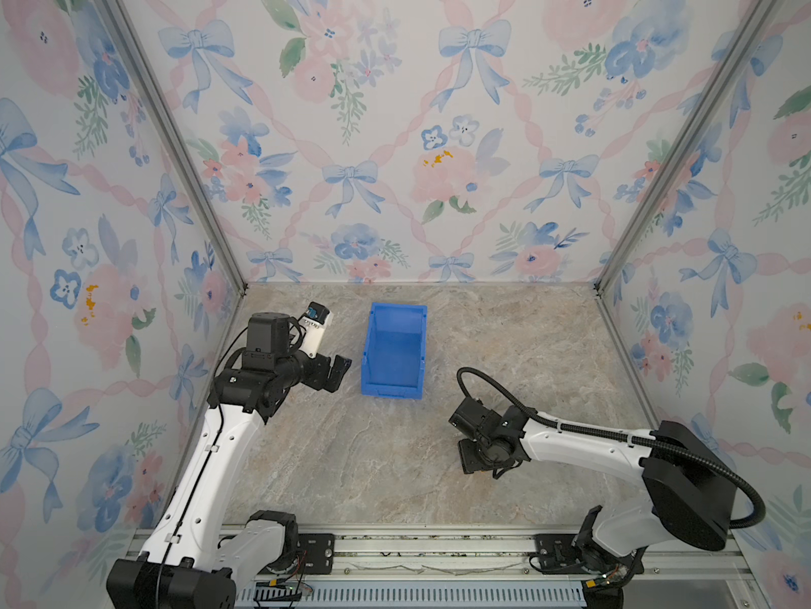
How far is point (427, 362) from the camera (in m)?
1.04
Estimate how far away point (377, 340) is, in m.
1.09
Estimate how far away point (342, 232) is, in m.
1.11
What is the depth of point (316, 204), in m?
1.04
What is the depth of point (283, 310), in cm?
116.2
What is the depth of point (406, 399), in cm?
96.6
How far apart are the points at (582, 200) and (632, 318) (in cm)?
37.5
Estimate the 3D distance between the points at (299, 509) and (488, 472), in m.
0.42
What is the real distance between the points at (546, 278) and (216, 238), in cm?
102.8
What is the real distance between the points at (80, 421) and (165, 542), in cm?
38.4
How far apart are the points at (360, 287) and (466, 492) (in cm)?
68.4
